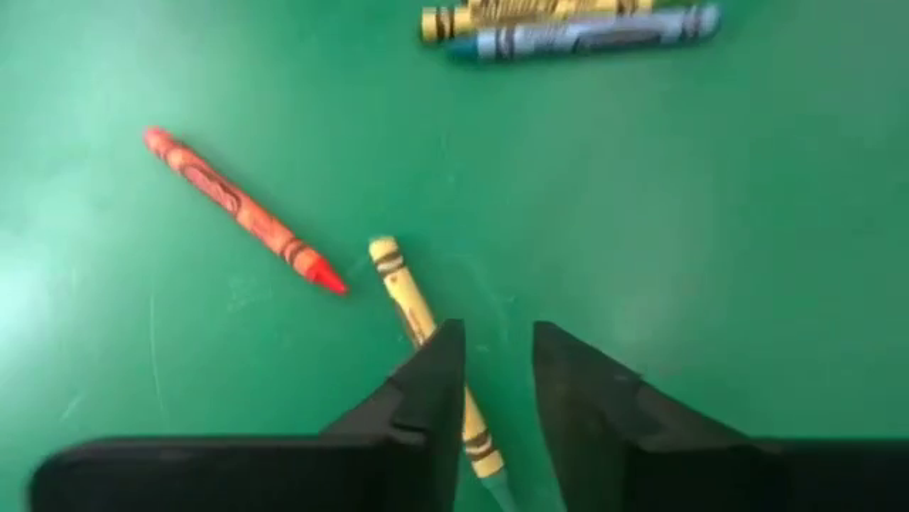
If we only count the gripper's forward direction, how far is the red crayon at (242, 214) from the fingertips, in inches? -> About 2.1 in
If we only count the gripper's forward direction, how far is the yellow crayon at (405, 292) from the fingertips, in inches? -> About 1.4 in
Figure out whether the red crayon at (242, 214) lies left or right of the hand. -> Left
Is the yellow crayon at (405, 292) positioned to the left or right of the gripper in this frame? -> Left
